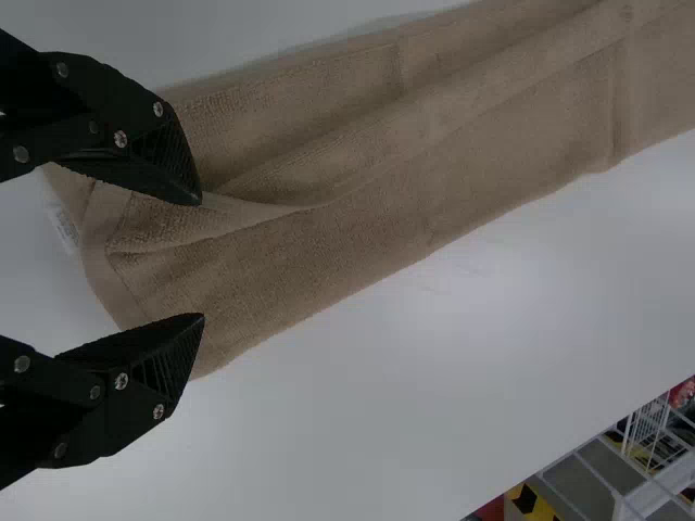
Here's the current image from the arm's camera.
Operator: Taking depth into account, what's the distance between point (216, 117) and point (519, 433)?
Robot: 0.485 m.
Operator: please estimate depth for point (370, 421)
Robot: 0.393 m.
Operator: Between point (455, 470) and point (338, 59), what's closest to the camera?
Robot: Point (338, 59).
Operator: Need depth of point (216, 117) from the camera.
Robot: 0.248 m.
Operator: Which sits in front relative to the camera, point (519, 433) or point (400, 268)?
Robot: Point (400, 268).
